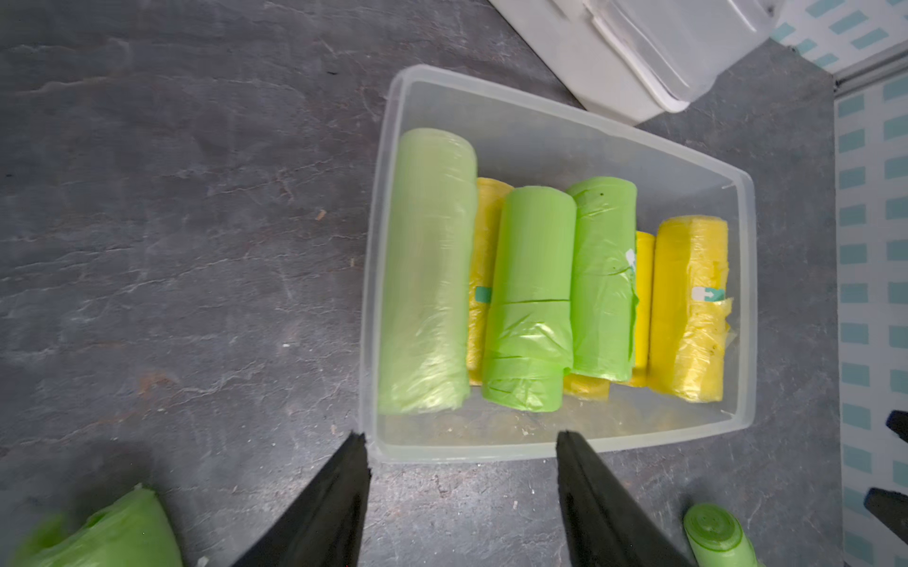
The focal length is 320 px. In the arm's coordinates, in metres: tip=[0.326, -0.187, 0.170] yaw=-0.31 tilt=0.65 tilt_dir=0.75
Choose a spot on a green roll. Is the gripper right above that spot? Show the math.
Green roll: pixel (528, 357)
Where the gripper would land: (413, 399)
Error right in the picture ≈ 0.067 m
Error up in the picture ≈ 0.015 m
Picture right, in the arm's axes = (cos(yaw), sin(yaw)) = (cos(-0.31), sin(-0.31)) = (0.952, -0.305)
Picture up, in the arm's axes = (-sin(yaw), cos(yaw)) = (0.305, 0.952)
Move = error right × picture right + error up × picture up = 0.067 × (0.952, -0.305) + 0.015 × (0.305, 0.952) = (0.068, -0.006) m
Target = tip + move = (0.326, -0.187) + (0.068, -0.006) = (0.394, -0.193) m
Length of the move = √(0.068² + (-0.006)²) = 0.068 m
Lined up (within 0.02 m)? 0.068 ≥ 0.02, so no
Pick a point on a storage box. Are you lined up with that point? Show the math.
Storage box: pixel (540, 142)
Where the gripper would land: (413, 399)
Error right in the picture ≈ 0.099 m
Error up in the picture ≈ 0.151 m
Picture right, in the arm's axes = (cos(yaw), sin(yaw)) = (cos(-0.31), sin(-0.31)) = (0.952, -0.305)
Picture up, in the arm's axes = (-sin(yaw), cos(yaw)) = (0.305, 0.952)
Move = error right × picture right + error up × picture up = 0.099 × (0.952, -0.305) + 0.151 × (0.305, 0.952) = (0.140, 0.114) m
Target = tip + move = (0.326, -0.187) + (0.140, 0.114) = (0.466, -0.073) m
Length of the move = √(0.140² + 0.114²) = 0.181 m
Lined up (within 0.02 m)? 0.181 ≥ 0.02, so no
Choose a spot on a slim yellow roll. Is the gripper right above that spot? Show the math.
Slim yellow roll: pixel (493, 190)
Where the gripper would land: (413, 399)
Error right in the picture ≈ 0.067 m
Error up in the picture ≈ 0.119 m
Picture right, in the arm's axes = (cos(yaw), sin(yaw)) = (cos(-0.31), sin(-0.31)) = (0.952, -0.305)
Picture up, in the arm's axes = (-sin(yaw), cos(yaw)) = (0.305, 0.952)
Move = error right × picture right + error up × picture up = 0.067 × (0.952, -0.305) + 0.119 × (0.305, 0.952) = (0.100, 0.093) m
Target = tip + move = (0.326, -0.187) + (0.100, 0.093) = (0.426, -0.094) m
Length of the move = √(0.100² + 0.093²) = 0.137 m
Lined up (within 0.02 m)? 0.137 ≥ 0.02, so no
